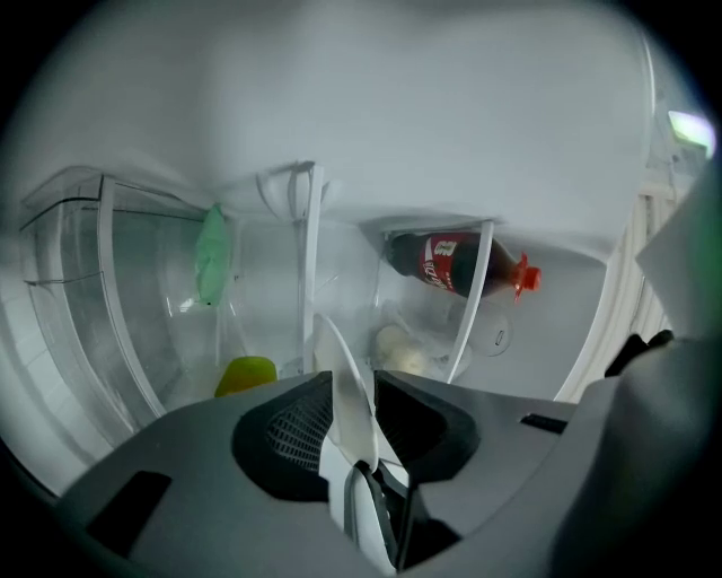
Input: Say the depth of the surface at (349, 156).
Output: 9.1 centimeters
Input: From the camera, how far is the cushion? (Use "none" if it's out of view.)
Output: none
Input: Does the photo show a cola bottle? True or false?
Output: true
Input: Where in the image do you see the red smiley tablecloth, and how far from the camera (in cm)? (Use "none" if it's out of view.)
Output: none
